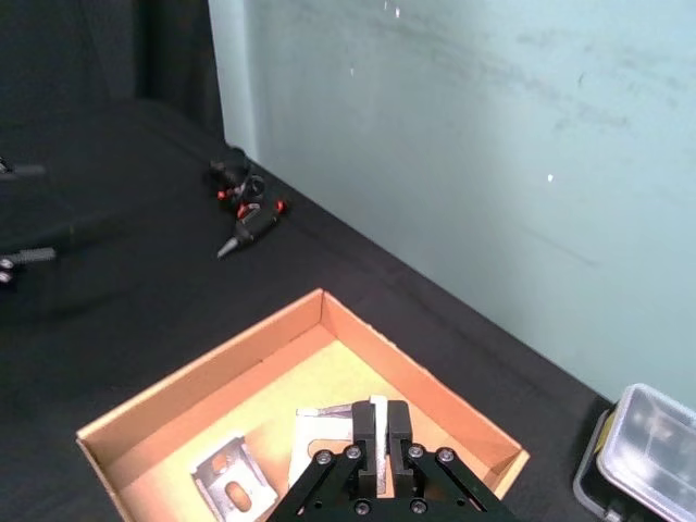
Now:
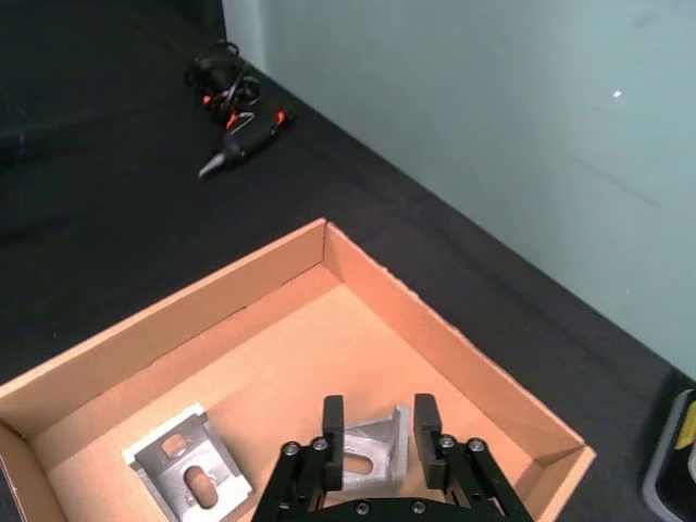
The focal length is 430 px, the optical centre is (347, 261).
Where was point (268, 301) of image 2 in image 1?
[279, 355]
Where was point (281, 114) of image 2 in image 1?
[280, 204]
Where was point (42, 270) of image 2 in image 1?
[100, 337]
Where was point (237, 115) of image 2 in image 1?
[246, 206]
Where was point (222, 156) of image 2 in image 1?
[235, 239]
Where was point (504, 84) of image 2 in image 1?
[462, 168]
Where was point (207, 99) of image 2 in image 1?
[221, 194]
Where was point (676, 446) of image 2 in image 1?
[594, 451]
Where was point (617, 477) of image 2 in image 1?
[554, 480]
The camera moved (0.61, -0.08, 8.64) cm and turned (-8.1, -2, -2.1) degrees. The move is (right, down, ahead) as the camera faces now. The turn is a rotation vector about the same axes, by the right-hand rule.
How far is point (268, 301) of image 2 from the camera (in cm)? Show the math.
Same point in image 1: (279, 355)
Lens distortion: small
Corrected for the turn = (279, 355) rotated by (8.1, 2, 2.1) degrees = (293, 290)
Shift in x = 293 - 268 = 25 px
Pixels from centre = 293 - 347 = -54 px
Depth = (focal length × move right - pixels from centre × move ahead) / shift = (430 × 0.61 - (-54) × 8.64) / 25 = (262.3 - (-466.56)) / 25 = 728.86 / 25 = 29.2 cm
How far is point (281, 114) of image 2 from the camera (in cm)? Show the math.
Same point in image 1: (280, 204)
Lens distortion: small
Corrected for the turn = (280, 204) rotated by (8.1, 2, 2.1) degrees = (297, 139)
Shift in y = 139 - 114 = 25 px
Pixels from centre = 139 - 261 = -122 px
Depth = (focal length × move down - pixels from centre × move ahead) / shift = (430 × (-0.08) - (-122) × 8.64) / 25 = (-34.4 - (-1054.08)) / 25 = 1019.68 / 25 = 40.8 cm
